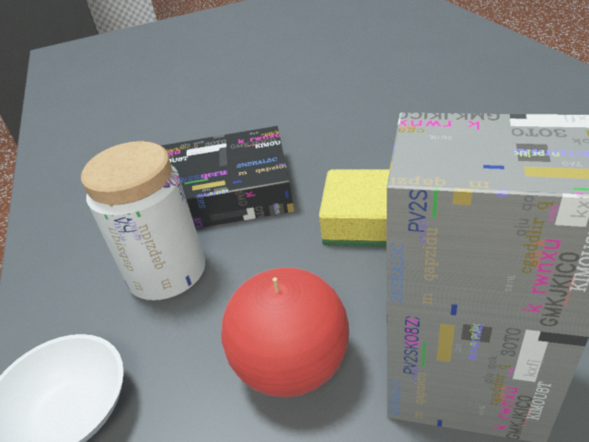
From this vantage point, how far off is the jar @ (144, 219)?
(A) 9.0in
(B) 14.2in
B

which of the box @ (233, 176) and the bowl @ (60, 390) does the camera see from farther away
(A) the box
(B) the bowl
A

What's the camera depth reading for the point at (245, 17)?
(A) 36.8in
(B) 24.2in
A

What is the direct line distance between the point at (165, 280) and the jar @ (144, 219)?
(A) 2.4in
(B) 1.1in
A

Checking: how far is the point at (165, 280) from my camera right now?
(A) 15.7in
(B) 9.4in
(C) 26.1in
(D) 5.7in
A

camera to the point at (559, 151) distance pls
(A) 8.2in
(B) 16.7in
A

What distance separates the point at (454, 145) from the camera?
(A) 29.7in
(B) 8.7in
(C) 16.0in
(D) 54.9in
B

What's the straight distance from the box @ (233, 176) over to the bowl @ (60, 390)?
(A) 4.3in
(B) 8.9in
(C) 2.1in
B

